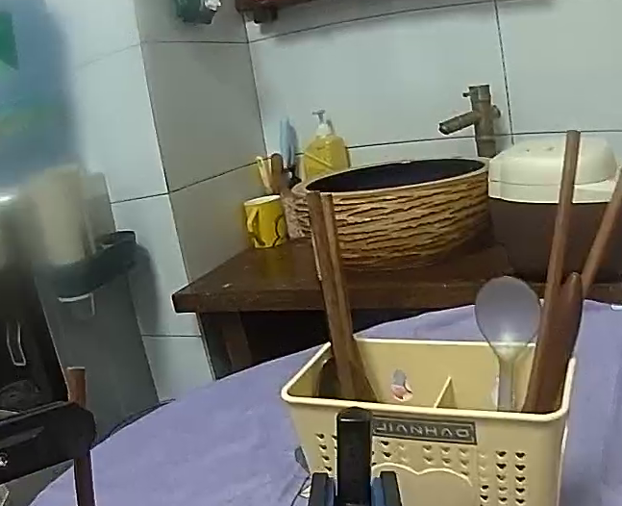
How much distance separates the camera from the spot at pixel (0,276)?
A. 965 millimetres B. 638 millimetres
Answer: A. 965 millimetres
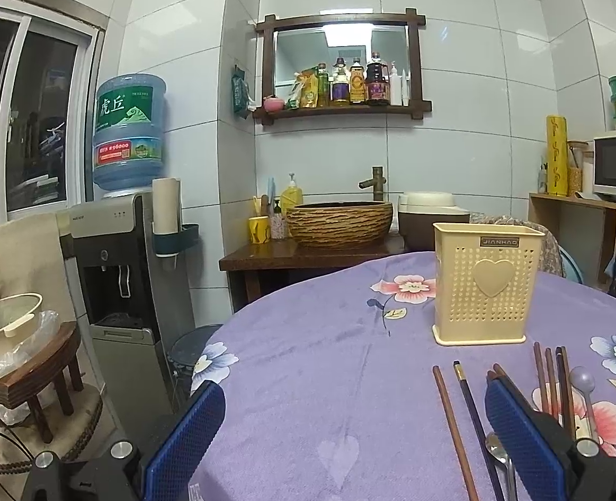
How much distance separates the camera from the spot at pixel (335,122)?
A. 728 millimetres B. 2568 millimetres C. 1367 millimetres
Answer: C. 1367 millimetres
